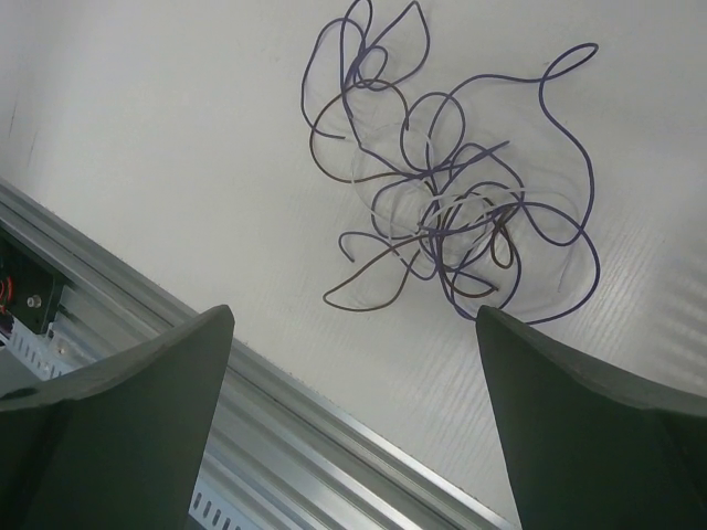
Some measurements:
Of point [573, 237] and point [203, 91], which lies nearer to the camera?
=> point [573, 237]
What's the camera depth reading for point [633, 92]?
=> 23.0 centimetres
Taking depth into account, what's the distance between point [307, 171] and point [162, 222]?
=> 14.6 centimetres
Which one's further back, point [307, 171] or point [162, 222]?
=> point [162, 222]
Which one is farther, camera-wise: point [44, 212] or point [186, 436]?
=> point [44, 212]
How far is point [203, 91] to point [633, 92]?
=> 29.7 centimetres
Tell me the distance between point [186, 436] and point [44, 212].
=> 42.9 centimetres
